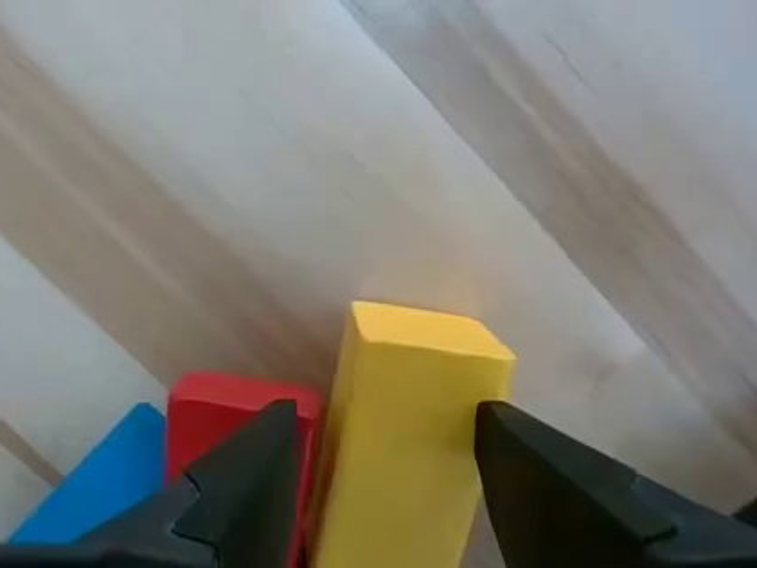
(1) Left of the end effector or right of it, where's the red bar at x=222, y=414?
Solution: left
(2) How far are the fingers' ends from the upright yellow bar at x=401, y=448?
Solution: approximately 0.5 cm
